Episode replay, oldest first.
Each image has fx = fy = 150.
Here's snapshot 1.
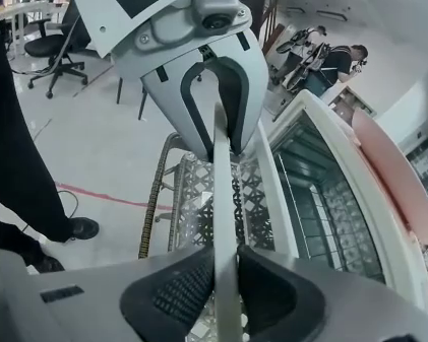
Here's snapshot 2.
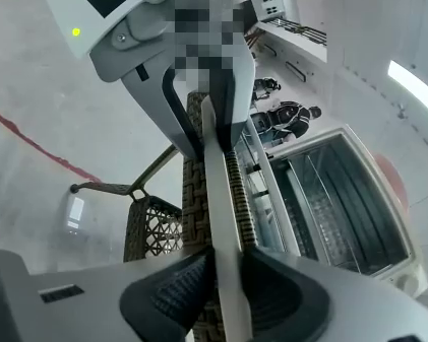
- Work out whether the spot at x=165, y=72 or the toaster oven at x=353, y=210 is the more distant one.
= toaster oven at x=353, y=210
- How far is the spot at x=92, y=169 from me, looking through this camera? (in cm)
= 60.8
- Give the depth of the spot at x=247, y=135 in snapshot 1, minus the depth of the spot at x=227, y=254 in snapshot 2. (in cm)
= 4.7
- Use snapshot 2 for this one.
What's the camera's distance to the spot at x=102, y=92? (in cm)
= 76.1
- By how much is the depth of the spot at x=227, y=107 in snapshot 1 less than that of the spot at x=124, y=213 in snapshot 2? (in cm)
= 50.6
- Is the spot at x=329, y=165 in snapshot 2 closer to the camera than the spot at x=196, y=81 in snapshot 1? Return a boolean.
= true
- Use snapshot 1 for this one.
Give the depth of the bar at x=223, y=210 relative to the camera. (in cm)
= 11.8
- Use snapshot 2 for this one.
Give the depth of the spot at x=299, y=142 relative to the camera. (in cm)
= 34.3
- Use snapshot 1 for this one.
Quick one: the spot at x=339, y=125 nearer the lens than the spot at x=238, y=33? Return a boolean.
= false
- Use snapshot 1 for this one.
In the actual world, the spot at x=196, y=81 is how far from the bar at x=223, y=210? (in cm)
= 247.4
